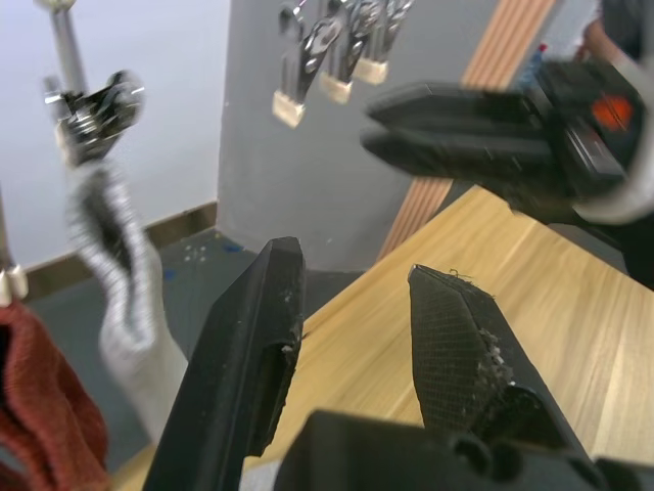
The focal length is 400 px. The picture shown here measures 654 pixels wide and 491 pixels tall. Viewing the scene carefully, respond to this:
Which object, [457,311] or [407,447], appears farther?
[457,311]

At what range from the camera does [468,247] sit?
0.461 metres

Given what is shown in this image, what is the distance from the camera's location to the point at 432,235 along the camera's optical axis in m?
0.479

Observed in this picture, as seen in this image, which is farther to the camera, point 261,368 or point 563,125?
point 563,125

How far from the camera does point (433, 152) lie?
14.6 cm

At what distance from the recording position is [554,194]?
149 millimetres

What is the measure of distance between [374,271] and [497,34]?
0.484 m

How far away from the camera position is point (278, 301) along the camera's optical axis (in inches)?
2.80

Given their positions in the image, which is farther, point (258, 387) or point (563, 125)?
point (563, 125)

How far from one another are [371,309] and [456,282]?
0.986 feet

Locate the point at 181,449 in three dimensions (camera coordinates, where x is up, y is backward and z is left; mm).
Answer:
(-27, -52, 19)

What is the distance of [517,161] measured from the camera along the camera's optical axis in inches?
5.61

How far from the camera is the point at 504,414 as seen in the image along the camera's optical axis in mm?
63

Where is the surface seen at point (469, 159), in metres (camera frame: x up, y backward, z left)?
(0.031, -0.143, -0.051)

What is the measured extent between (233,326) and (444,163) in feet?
0.353

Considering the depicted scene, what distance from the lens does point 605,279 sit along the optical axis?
0.415 m

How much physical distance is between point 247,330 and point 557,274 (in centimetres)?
44.3

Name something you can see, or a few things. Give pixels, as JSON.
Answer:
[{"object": "hanging grey sock", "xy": [119, 275]}]
